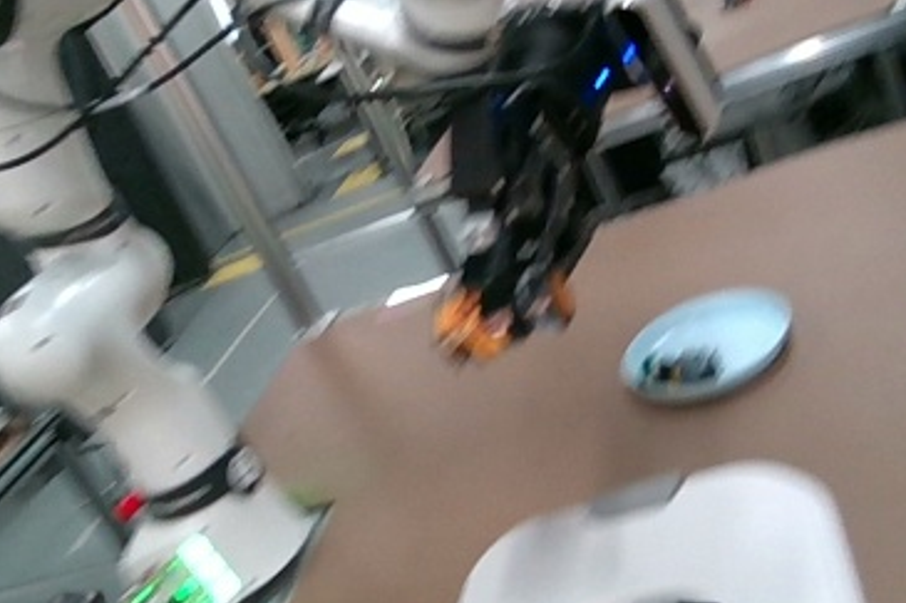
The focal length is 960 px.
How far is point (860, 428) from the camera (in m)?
0.836
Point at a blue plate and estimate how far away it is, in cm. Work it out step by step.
Location: (718, 341)
Endpoints: (621, 376), (790, 320)
Span in pixels = sqrt((790 - 621)^2 + (376 - 320)^2) = 178 px
Actual span ≈ 18.9 cm
Depth = focal length * actual span / span in pixels = 960 * 18.9 / 178 = 101.9 cm
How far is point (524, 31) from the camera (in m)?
0.611
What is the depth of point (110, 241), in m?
0.930
